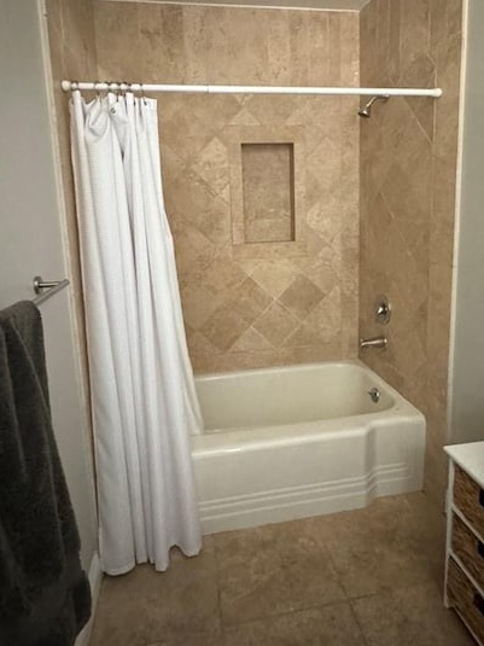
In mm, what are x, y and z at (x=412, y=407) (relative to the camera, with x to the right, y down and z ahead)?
(866, 403, 2072)

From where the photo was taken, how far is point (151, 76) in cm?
204

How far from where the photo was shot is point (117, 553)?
1.73 meters

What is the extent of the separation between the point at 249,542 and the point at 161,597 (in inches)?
15.9

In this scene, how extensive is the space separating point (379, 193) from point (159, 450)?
1713 mm

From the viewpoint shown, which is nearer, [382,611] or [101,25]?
[382,611]

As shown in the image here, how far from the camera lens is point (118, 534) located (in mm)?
1703

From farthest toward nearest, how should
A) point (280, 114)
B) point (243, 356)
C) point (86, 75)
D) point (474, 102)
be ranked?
point (243, 356)
point (280, 114)
point (86, 75)
point (474, 102)

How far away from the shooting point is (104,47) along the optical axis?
6.45 ft

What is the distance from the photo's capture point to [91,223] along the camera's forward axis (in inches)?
55.5

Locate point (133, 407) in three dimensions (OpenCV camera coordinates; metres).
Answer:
(-0.42, 0.31, 1.61)

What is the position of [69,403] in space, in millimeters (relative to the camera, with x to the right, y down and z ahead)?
(-586, 257, 1431)

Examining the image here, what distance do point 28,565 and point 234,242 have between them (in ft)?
6.16

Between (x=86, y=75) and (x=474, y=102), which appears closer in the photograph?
(x=474, y=102)

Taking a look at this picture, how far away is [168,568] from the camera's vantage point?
1776mm

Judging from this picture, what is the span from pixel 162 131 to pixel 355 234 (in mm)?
1338

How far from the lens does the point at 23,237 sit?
1.07 m

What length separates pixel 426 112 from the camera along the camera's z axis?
164cm

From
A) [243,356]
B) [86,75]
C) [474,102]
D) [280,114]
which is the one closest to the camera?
[474,102]

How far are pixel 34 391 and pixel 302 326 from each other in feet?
6.40

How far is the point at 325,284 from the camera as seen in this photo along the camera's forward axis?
8.33 feet

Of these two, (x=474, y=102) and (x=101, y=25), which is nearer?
(x=474, y=102)

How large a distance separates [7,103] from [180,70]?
4.64ft
